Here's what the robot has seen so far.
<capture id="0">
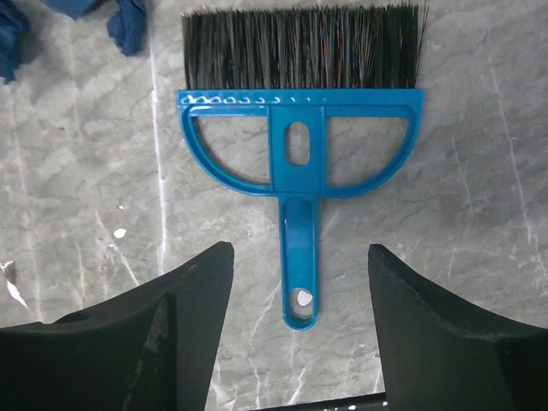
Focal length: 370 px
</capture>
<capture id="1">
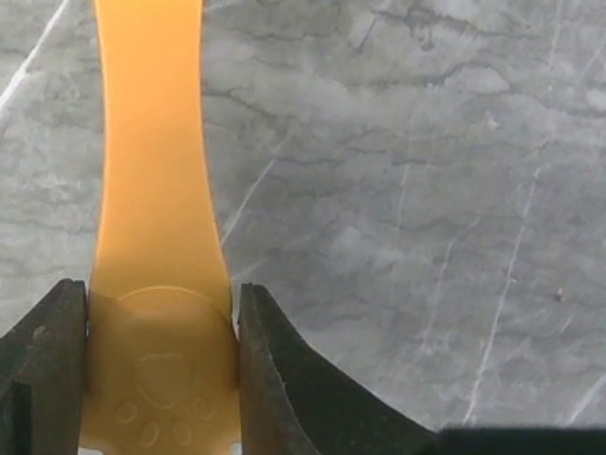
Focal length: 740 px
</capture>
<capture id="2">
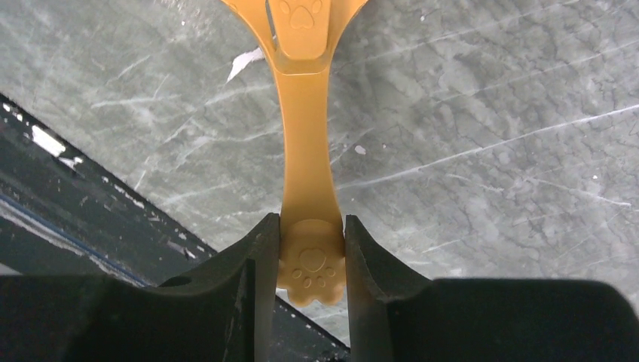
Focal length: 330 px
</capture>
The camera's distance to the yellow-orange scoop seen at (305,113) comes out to 5 inches.
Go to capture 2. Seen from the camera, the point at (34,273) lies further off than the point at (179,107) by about 2 inches.
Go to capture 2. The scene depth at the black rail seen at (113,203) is 9 inches.
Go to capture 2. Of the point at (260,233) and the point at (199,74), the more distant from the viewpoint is the point at (199,74).
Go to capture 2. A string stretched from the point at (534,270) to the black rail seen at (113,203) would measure 13 inches.
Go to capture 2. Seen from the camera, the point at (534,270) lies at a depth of 11 inches.
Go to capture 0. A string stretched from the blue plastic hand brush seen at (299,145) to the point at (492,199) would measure 4 inches.
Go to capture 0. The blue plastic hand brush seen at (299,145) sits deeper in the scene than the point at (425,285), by 3 inches.
